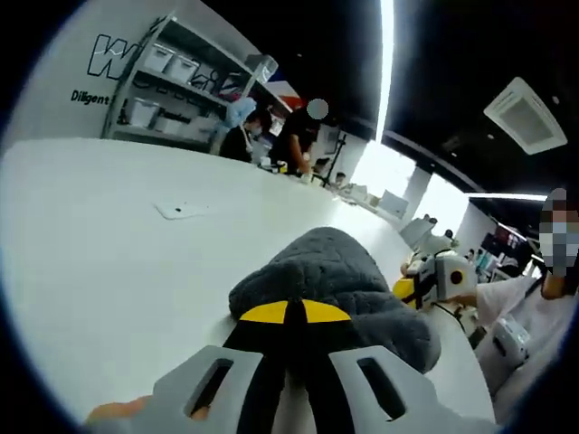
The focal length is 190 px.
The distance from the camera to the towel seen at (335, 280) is 13.6cm.
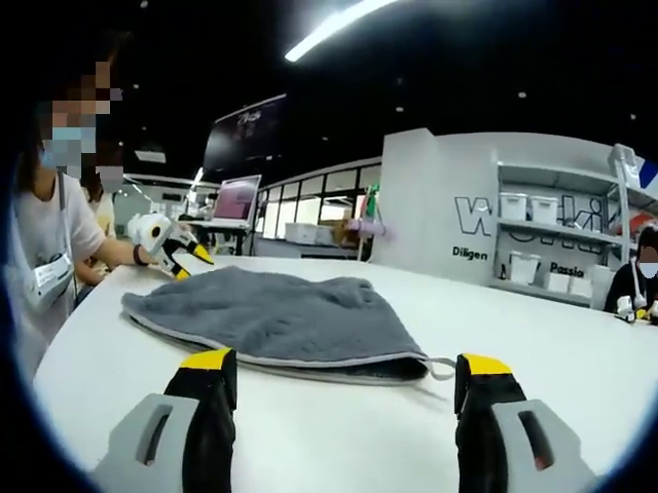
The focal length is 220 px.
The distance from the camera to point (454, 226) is 245.3cm.
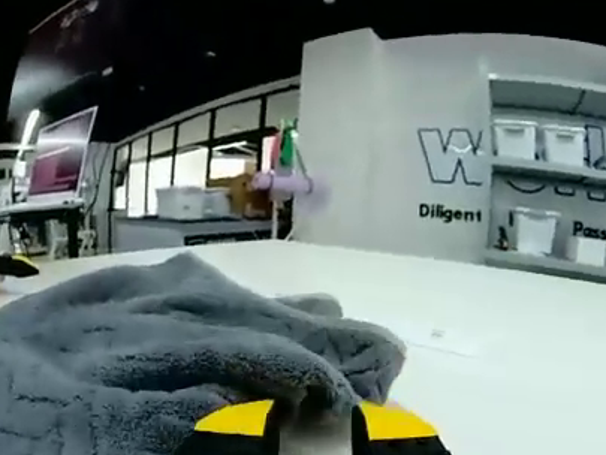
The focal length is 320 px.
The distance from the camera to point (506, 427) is 12.8cm.
